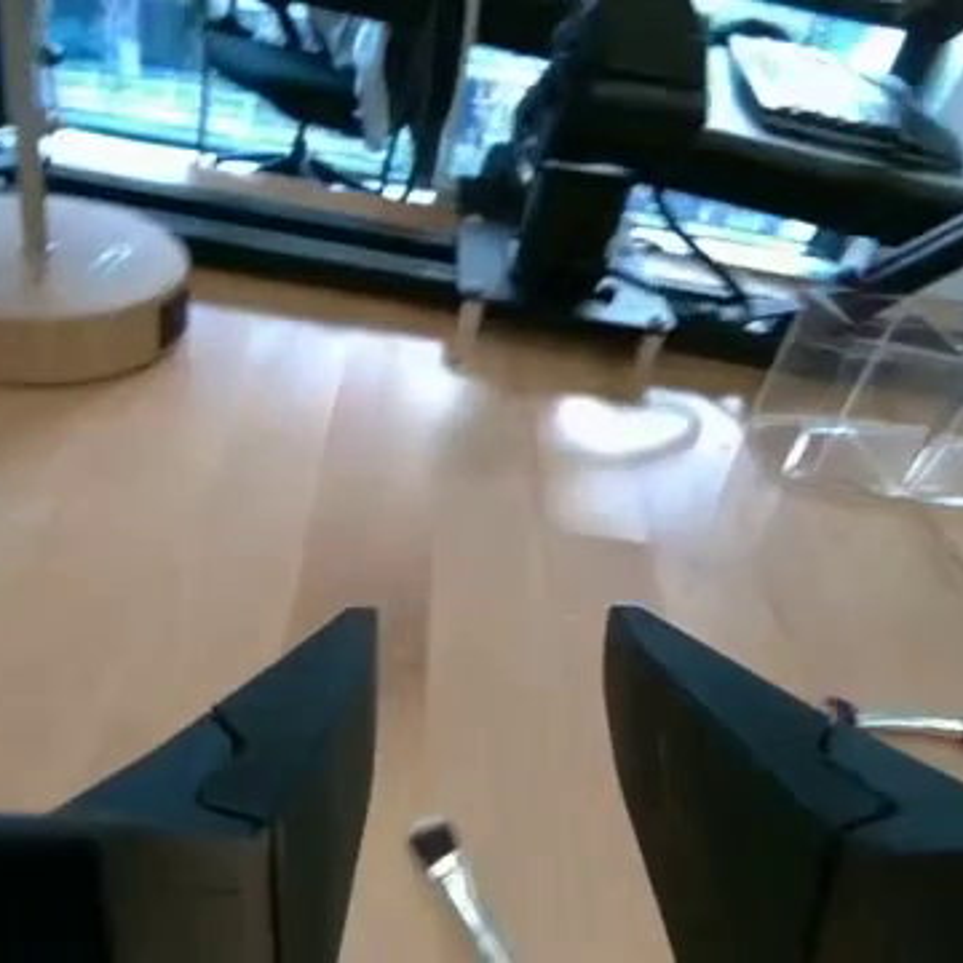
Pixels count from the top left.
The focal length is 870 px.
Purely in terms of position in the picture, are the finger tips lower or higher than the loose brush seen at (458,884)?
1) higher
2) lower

1

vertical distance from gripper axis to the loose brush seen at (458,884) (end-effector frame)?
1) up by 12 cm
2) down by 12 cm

2

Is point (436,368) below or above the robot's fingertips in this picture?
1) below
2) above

2

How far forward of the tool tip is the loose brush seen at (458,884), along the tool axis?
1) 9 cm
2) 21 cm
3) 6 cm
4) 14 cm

1

